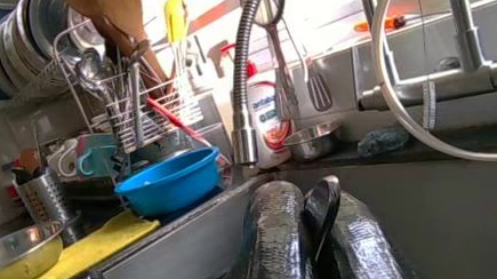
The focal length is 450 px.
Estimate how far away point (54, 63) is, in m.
0.804
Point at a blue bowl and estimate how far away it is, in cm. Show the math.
Position in the image: (173, 184)
Edge pixels: (128, 202), (216, 167)
Apparent size = sqrt((216 - 128)**2 + (202 - 167)**2) = 95 px
Actual size ~ 13.6 cm
Distance from the camera = focal length * actual size / apparent size = 450 * 13.6 / 95 = 64.4 cm
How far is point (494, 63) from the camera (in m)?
0.421
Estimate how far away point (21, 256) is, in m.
0.547
